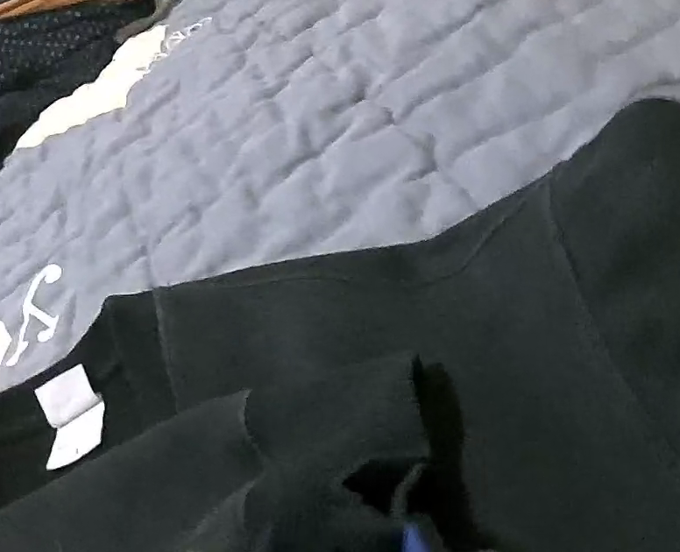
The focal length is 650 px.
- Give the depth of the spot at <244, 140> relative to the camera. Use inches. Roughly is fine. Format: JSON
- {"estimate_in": 16}
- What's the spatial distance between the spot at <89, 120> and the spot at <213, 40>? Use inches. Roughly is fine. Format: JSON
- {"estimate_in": 6}
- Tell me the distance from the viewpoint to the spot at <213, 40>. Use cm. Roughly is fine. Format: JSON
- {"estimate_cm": 57}
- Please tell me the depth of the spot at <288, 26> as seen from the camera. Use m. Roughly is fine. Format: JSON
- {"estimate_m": 0.50}
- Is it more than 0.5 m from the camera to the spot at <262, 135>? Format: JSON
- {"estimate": false}
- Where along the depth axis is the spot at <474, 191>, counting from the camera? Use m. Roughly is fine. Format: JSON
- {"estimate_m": 0.27}
